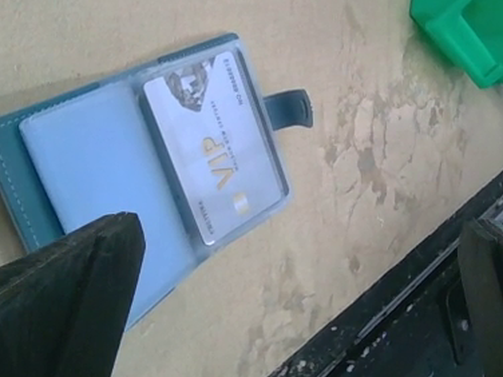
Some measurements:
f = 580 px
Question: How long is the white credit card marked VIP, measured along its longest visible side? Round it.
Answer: About 9 cm

